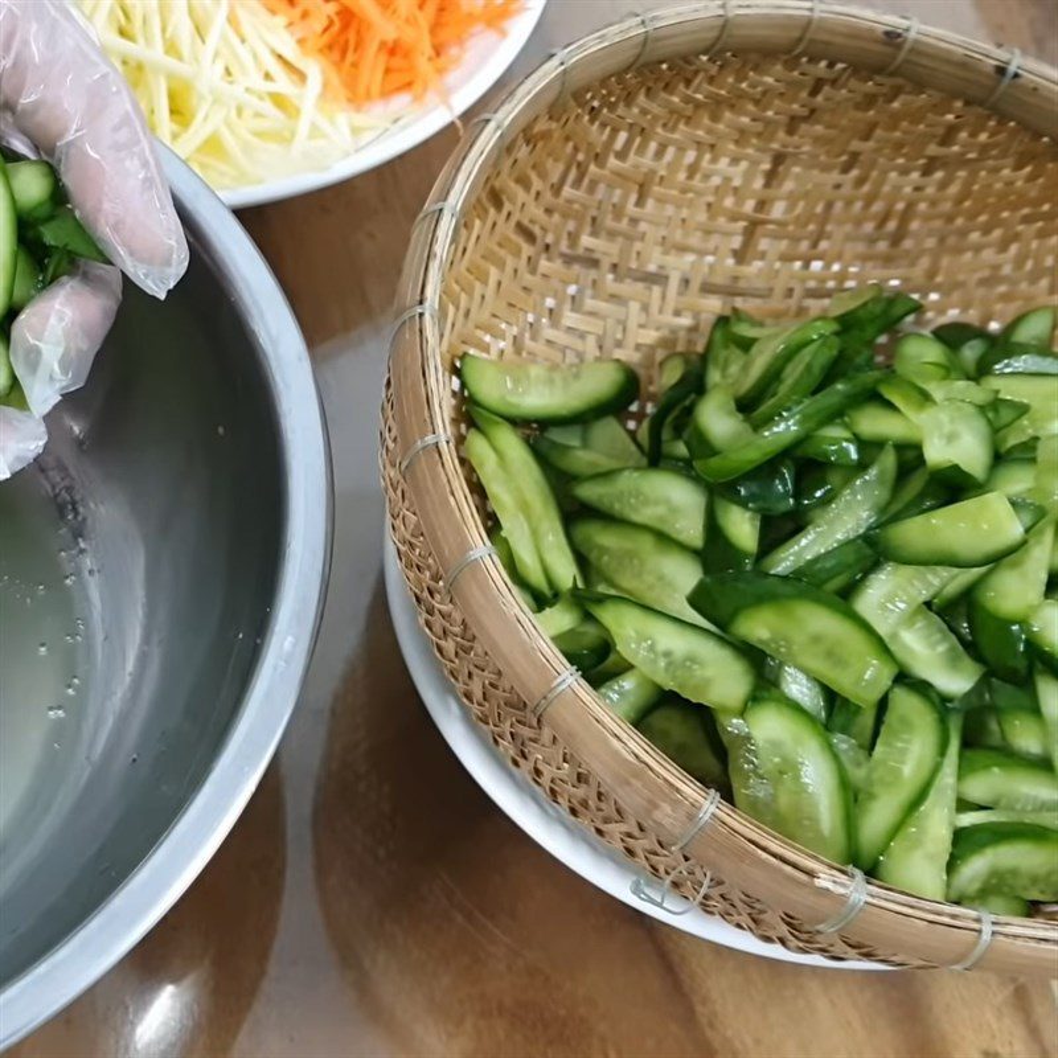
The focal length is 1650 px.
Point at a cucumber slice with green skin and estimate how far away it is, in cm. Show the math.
Location: (800, 631)
Edge pixels: (702, 581), (893, 676)
Apparent size = √((893 - 702)² + (676 - 581)²) = 213 px
Actual size ≈ 6.2 cm
Distance from the camera = focal length × actual size / apparent size = 1650 × 6.2 / 213 = 48.0 cm
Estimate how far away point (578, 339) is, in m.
0.578
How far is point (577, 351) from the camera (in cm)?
57.8
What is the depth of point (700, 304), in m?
0.593
